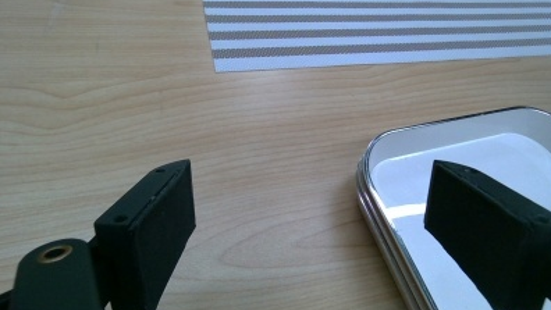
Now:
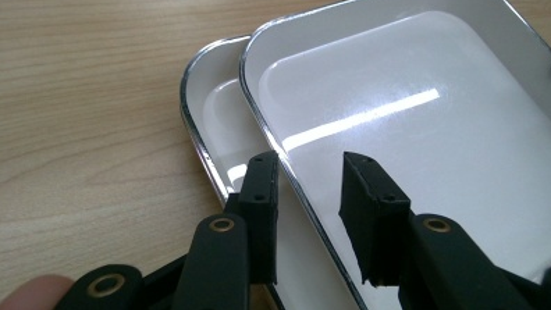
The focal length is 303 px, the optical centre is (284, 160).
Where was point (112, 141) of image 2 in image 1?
[309, 214]
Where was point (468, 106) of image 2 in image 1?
out of view
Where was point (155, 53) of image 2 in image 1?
[331, 148]
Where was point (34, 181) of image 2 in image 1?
[264, 240]
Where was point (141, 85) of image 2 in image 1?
[324, 173]
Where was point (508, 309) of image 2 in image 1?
on the gripper
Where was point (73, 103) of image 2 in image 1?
[282, 184]
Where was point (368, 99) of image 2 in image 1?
hidden
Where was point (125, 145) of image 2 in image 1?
[318, 218]
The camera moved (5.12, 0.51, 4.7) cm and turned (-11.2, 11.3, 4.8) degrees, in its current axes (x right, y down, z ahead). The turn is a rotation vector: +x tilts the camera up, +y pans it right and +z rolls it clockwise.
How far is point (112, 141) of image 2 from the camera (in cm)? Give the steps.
Same point in image 1: (309, 214)
Lens distortion: small
Corrected for the turn = (309, 214) rotated by (11.2, -11.3, -4.8) degrees = (251, 154)
Shift in x = 251 − 112 = 139 px
Pixels from centre = 251 − 284 = -33 px
Depth = (focal length × move right − pixels from centre × move ahead) ÷ shift = (303 × 5.12 − (-33) × 4.7) ÷ 139 = (1551.36 − (-155.1)) ÷ 139 = 1706.46 ÷ 139 = 12.3 cm
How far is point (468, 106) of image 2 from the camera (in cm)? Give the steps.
Same point in image 1: out of view, so can't triangulate
Estimated depth ≈ 17.2 cm
